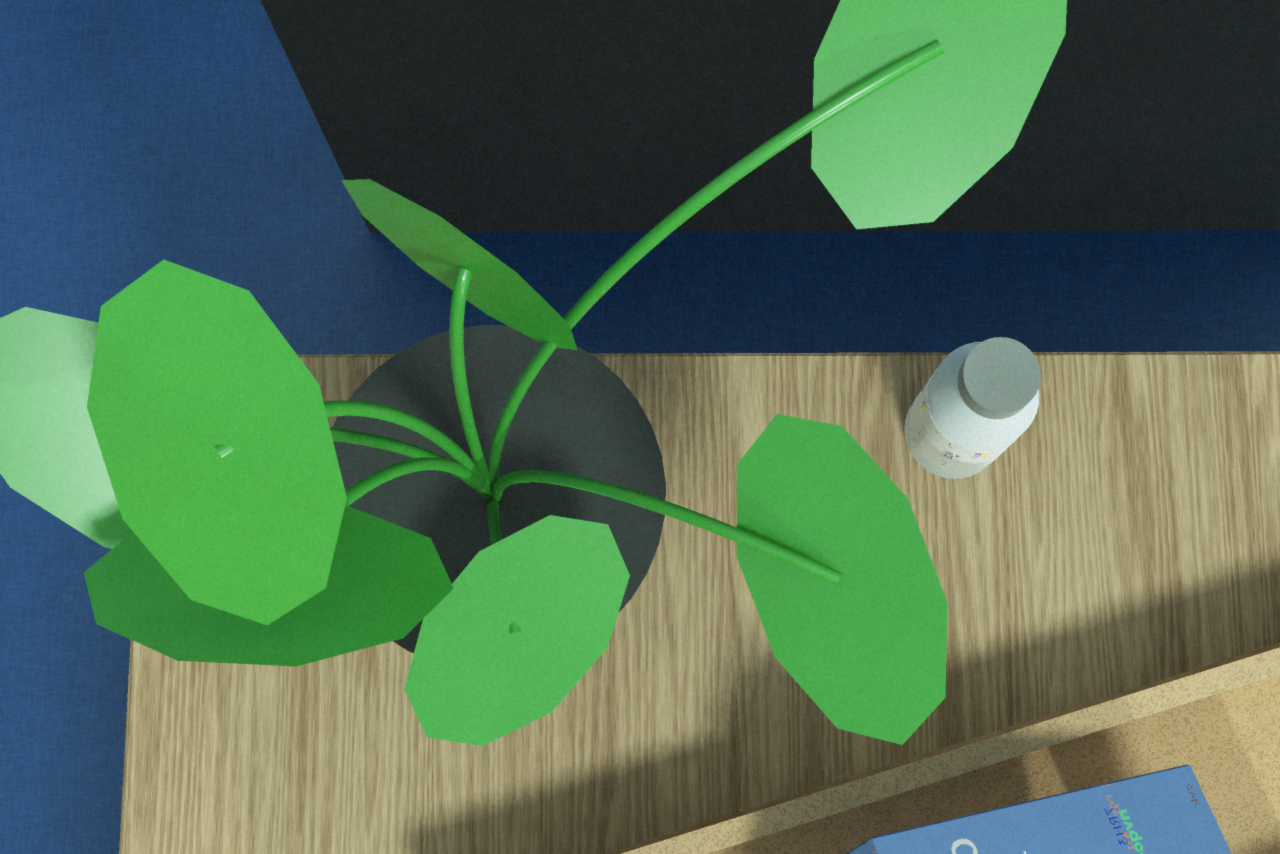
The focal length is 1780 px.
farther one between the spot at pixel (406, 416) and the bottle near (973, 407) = The bottle near (973, 407).
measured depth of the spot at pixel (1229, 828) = 29.8 inches.
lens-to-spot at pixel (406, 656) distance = 30.4 inches.
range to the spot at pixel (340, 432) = 21.0 inches.
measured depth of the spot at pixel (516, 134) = 52.1 inches.
